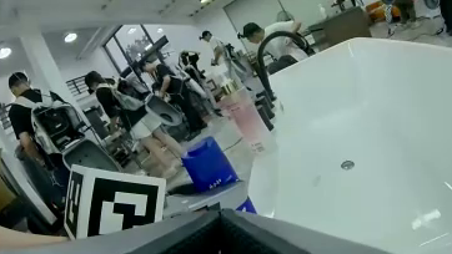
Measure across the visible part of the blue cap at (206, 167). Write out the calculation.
True span ≈ 5.4 cm
Opposite edges: (190, 177), (226, 156)
Span in the image = √((226 − 190)² + (177 − 156)²) = 42 px
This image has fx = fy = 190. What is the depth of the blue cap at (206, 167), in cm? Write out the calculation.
Depth = focal length × true span / span in the image = 190 × 5.4 / 42 = 24.4 cm
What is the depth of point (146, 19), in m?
3.69
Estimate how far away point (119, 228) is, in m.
0.12
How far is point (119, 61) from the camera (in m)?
4.22
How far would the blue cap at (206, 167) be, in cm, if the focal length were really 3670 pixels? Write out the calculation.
Depth = focal length × true span / span in the image = 3670 × 5.4 / 42 = 471.9 cm
